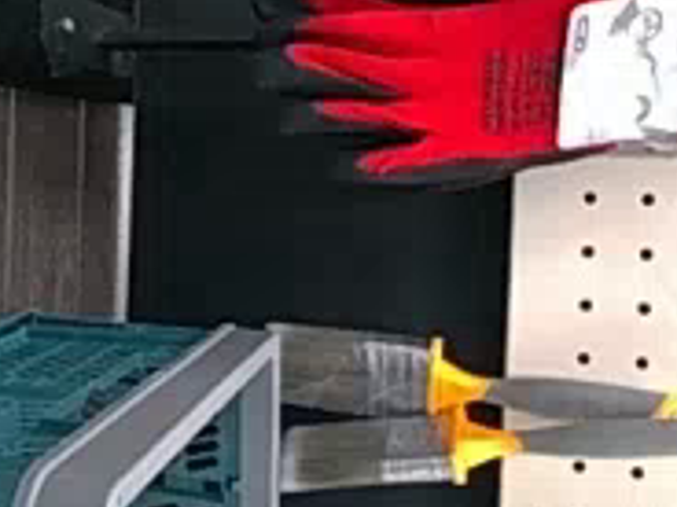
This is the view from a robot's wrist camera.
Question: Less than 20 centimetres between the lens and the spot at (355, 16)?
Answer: No.

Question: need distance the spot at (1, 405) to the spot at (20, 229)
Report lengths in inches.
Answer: ~5.9 inches.

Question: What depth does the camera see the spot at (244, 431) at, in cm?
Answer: ~41.1 centimetres.

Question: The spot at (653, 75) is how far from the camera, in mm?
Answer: ~368 millimetres.

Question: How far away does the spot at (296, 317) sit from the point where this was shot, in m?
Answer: ~0.528 metres.

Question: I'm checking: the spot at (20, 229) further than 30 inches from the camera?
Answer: No.

